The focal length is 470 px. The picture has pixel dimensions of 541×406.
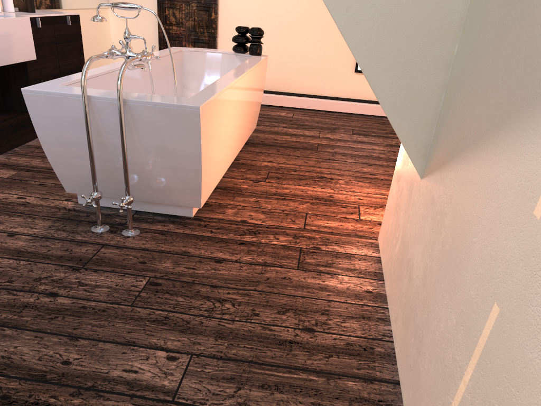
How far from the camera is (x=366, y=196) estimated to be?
117 inches

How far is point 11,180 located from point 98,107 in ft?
3.69

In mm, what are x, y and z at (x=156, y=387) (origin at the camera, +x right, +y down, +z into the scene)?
(-354, 514, 1450)

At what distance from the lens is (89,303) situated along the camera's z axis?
5.86 feet

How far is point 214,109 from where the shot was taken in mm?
2249

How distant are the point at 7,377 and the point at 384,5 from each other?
162 cm

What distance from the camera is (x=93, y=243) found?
219cm

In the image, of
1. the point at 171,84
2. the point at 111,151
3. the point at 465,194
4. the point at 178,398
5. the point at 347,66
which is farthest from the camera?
the point at 347,66

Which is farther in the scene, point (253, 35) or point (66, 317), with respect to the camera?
point (253, 35)

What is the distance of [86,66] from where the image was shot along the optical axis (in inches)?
77.6

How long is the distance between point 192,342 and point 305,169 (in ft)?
6.41

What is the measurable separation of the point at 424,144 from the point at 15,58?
2.75 metres

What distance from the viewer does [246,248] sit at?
2.26 metres

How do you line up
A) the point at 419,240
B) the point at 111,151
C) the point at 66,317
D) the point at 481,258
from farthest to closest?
the point at 111,151, the point at 66,317, the point at 419,240, the point at 481,258

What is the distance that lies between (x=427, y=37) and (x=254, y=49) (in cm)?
252

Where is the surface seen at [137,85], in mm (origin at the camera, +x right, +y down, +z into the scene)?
(-864, -883, 3033)

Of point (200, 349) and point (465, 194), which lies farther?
point (200, 349)

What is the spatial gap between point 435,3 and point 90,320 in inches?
61.2

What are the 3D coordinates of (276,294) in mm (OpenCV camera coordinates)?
(25, 300, 1929)

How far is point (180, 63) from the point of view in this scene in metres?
3.83

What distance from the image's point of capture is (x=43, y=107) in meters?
2.09

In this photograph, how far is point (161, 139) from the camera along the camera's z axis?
2109 mm

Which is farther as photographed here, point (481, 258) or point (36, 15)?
point (36, 15)
